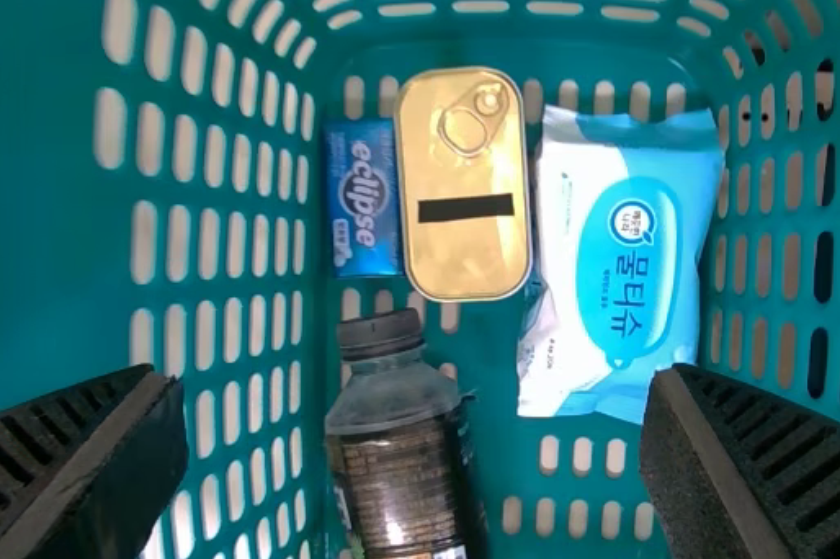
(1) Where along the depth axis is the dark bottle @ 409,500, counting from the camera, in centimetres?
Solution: About 28.2 centimetres.
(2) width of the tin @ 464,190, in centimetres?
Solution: About 5.7 centimetres.
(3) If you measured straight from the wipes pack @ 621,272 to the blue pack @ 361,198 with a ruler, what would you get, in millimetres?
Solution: About 129 millimetres.
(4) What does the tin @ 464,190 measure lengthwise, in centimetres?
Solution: About 10.1 centimetres.
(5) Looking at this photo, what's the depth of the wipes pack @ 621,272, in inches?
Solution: About 11.0 inches.
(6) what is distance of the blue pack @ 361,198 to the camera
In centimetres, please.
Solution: About 31.2 centimetres.
